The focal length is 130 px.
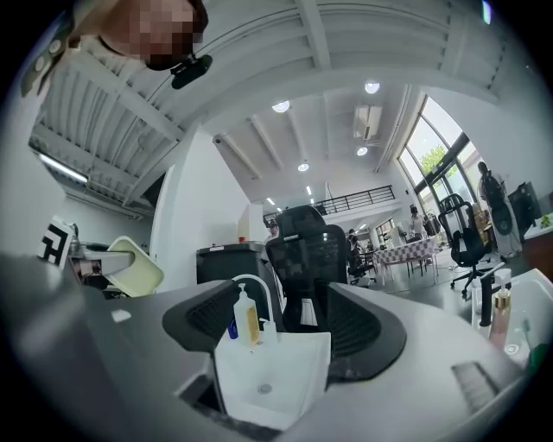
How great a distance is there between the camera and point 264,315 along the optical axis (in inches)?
29.81

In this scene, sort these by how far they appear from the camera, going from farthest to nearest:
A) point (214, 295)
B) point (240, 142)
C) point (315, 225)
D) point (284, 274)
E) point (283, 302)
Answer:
point (240, 142) > point (283, 302) > point (284, 274) > point (315, 225) > point (214, 295)

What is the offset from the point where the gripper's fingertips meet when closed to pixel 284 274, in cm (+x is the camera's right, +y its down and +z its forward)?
(4.4, 30.9, 68.9)

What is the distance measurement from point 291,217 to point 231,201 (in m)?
2.449

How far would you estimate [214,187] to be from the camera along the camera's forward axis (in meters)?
2.333

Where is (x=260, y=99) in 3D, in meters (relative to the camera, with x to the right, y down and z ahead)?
(-0.179, -1.158, 1.003)

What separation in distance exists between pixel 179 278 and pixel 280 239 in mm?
731

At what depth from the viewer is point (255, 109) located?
109.2cm

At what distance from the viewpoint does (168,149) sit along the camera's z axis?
1.305 m

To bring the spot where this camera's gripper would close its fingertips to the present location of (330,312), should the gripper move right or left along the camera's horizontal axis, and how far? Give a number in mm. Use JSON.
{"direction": "right", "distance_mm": 43}

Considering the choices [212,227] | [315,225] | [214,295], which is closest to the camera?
[214,295]

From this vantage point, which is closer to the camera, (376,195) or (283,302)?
(283,302)

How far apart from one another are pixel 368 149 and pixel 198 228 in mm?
6648

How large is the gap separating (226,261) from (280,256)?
400mm

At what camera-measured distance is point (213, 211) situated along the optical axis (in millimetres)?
2195

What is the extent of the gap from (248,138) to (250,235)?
14.118 feet

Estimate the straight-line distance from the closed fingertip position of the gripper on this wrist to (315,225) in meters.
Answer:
0.617

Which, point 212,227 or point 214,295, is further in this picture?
point 212,227

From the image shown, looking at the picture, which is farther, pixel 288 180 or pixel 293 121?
pixel 288 180

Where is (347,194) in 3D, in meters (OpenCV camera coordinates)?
(3.242, -1.125, 5.681)

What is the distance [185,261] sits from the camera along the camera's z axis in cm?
78.6

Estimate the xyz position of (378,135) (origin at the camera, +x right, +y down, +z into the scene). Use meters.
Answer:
(3.862, -3.259, 3.837)

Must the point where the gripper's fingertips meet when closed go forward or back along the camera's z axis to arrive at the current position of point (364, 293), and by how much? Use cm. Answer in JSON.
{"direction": "back", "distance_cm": 4.6}

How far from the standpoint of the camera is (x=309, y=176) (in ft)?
19.789

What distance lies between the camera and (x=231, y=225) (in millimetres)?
2638

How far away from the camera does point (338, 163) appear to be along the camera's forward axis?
5.555 meters

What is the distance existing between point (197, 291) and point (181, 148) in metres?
1.582
